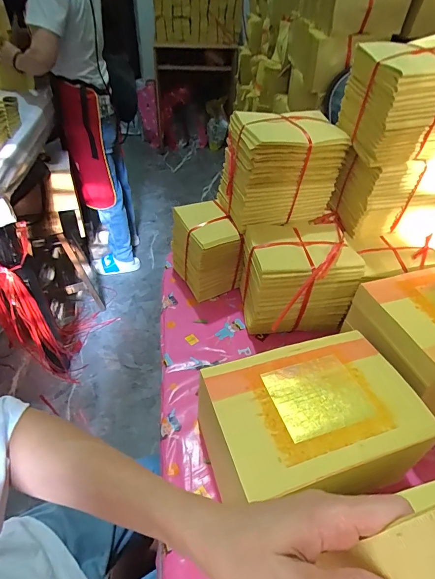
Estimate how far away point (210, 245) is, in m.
0.633
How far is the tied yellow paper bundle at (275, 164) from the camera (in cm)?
61.4
